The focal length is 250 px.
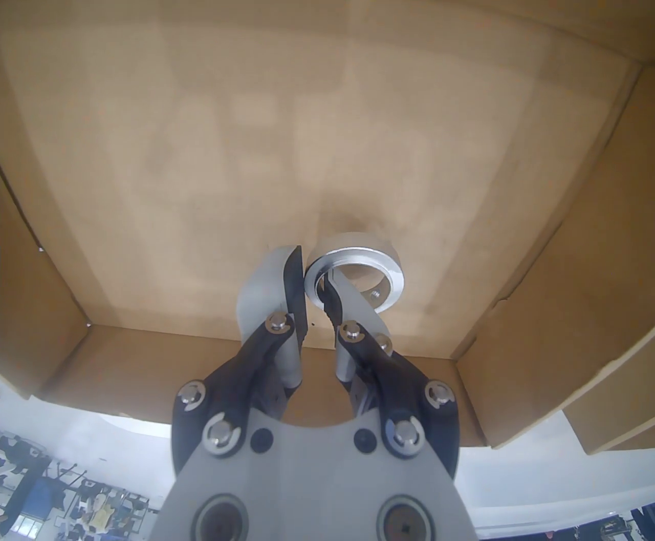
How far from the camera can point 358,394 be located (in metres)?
0.09

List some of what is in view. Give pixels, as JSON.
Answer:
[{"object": "silver metal ring", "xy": [381, 267]}]

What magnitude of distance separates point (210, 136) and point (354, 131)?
0.07 m

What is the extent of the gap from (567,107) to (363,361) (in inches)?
5.39

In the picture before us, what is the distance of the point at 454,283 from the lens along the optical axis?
0.498 ft

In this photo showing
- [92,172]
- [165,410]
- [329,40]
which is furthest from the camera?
[165,410]

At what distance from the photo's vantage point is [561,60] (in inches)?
3.33

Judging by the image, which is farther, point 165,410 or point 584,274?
point 165,410

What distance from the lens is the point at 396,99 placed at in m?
0.10

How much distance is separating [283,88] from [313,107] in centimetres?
1.4

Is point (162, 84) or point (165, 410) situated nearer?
point (162, 84)

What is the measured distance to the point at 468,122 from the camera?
10.2 centimetres

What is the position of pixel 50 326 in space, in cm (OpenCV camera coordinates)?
(-18.4, 3.9, 15.5)

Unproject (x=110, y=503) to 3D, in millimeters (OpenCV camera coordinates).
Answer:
(-2747, 3075, 2860)

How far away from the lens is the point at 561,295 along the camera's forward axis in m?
0.12

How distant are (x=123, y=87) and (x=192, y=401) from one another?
0.13 m

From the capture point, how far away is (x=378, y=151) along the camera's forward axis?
0.11 meters

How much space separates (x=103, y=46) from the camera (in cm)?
8.9
